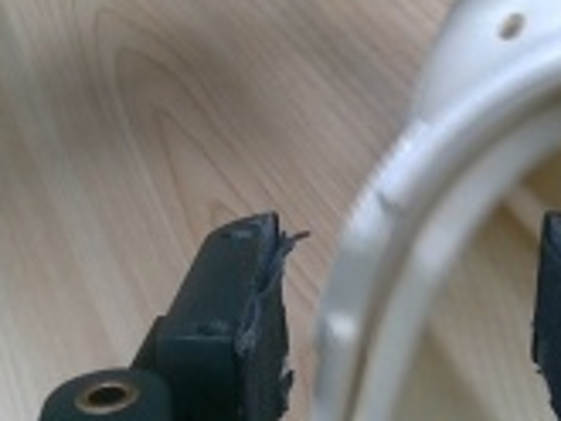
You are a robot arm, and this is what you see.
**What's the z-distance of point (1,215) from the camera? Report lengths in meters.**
about 0.261 m

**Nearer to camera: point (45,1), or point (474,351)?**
point (474,351)

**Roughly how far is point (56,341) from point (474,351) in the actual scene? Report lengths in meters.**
about 0.123 m

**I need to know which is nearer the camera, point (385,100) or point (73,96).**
point (385,100)

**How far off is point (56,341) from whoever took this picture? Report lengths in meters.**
about 0.226 m

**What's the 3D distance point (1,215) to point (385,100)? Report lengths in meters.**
about 0.136 m

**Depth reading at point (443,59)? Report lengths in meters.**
about 0.164 m

